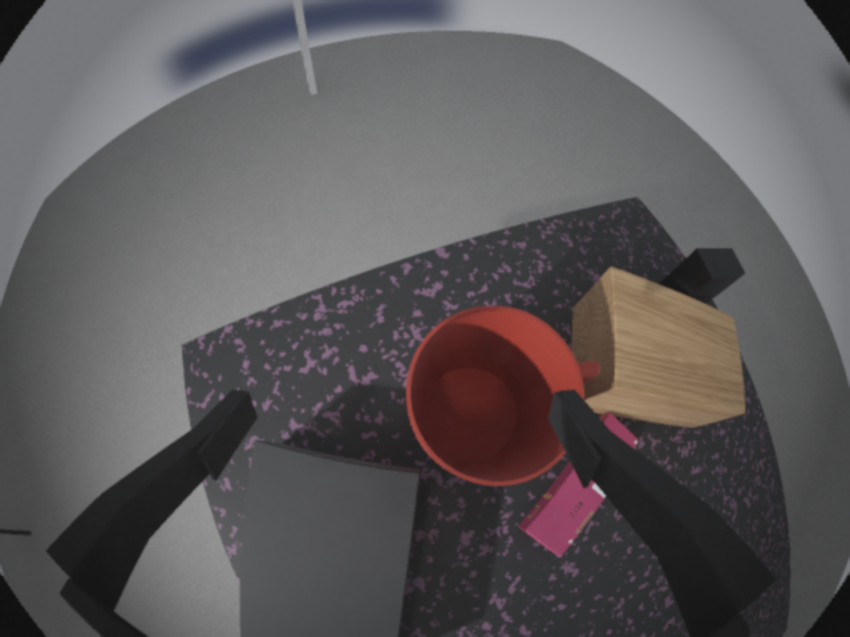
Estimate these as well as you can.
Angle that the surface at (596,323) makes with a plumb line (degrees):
0
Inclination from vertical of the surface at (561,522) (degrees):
90
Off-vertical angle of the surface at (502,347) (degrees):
5
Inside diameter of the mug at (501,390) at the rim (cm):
9
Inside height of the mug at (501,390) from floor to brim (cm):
9
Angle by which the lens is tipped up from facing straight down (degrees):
25
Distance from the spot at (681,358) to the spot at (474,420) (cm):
17
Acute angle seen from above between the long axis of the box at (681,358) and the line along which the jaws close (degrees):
15
